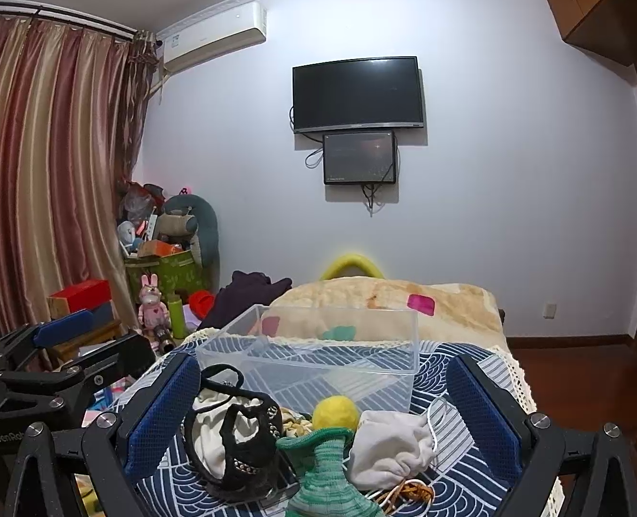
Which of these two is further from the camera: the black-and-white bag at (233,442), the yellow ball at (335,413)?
The yellow ball.

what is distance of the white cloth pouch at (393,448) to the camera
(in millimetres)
Looks like 191mm.

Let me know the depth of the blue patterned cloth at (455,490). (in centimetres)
Close to 17.0cm.

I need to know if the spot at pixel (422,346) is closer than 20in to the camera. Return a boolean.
True

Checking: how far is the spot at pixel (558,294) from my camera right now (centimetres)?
Approximately 137.9cm.

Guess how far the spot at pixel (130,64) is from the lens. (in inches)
Depth: 61.1in.

